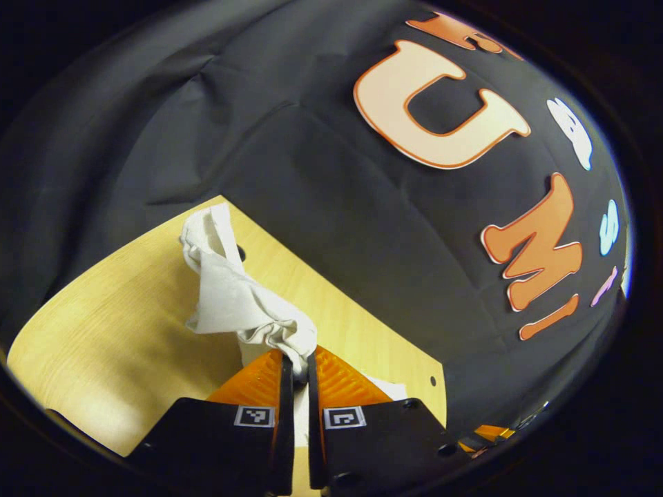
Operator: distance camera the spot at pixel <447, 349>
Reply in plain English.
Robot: The distance between the camera and the spot at pixel <447, 349> comes out to 29.1 inches.
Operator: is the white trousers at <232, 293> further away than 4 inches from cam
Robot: Yes.
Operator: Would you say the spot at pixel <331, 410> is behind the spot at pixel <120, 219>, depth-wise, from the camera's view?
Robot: No.
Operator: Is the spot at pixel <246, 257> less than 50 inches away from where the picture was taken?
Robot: Yes.
